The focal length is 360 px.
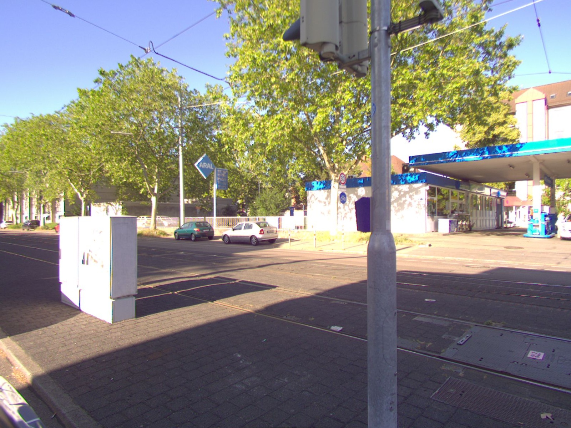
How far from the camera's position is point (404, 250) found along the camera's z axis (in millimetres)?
16598

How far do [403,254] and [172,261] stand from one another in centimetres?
956

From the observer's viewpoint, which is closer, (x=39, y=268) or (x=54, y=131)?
(x=39, y=268)

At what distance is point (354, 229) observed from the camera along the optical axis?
26.1 m

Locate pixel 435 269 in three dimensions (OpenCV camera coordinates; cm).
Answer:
(414, 147, 979)

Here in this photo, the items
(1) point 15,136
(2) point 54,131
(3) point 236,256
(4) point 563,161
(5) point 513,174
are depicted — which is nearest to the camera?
(3) point 236,256

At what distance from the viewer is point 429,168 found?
24145mm

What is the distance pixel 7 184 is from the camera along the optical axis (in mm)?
58050

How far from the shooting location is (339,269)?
968 cm

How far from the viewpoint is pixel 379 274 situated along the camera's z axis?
8.65m

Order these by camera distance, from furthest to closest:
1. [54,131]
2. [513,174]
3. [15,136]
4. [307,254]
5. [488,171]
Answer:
1. [15,136]
2. [54,131]
3. [513,174]
4. [488,171]
5. [307,254]

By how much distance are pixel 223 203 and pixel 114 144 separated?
27.5 m

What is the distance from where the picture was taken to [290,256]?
1349 centimetres

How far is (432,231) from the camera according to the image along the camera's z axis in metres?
23.6

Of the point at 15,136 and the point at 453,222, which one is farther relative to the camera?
the point at 15,136

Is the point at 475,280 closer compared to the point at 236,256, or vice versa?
the point at 475,280

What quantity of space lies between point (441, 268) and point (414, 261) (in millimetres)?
2487

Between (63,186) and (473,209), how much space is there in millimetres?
47240

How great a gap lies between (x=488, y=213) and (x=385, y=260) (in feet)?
93.4

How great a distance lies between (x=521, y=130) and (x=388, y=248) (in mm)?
45249

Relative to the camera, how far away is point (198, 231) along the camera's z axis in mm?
25440

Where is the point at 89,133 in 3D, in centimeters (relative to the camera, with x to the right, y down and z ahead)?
(-1499, -602, 2724)

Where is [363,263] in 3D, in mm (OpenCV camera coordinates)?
(2449, 1522, 11200)
